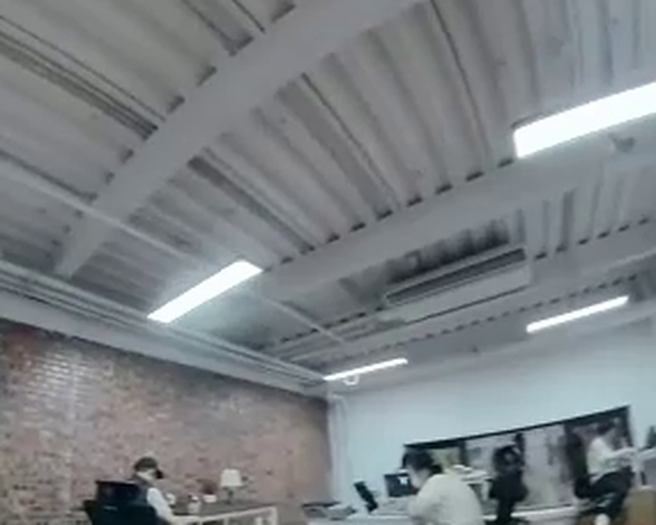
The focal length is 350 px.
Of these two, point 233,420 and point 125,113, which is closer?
point 125,113

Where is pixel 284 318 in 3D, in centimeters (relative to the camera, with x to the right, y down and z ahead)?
(-52.8, 68.5, 426.1)

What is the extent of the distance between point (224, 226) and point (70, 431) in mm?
2233

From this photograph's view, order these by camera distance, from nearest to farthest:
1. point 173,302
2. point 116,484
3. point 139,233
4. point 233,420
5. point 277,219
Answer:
point 116,484
point 139,233
point 173,302
point 277,219
point 233,420

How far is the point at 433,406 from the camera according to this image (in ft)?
15.61

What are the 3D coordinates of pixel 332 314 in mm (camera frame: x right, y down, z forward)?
(66, 625, 4298)

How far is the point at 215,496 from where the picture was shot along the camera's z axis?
2905 mm

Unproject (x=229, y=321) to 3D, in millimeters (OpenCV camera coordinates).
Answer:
(-1190, 689, 4073)

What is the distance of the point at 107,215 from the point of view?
1853 millimetres

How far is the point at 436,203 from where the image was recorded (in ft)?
9.02

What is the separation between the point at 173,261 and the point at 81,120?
152.1 centimetres

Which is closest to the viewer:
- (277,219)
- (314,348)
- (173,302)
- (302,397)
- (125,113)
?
(125,113)

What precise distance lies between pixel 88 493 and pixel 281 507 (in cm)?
282.2

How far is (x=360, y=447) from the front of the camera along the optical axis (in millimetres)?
4965

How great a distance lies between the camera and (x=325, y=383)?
5438 millimetres

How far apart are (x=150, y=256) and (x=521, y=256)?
3.27 m

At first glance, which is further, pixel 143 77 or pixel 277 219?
pixel 277 219

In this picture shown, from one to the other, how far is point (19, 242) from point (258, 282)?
2.23 metres

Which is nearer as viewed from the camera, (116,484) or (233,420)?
(116,484)

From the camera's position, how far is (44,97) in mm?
1504

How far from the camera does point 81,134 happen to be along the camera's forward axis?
1.76 meters

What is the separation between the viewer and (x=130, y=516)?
1.38 metres

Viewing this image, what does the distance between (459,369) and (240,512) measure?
11.805ft
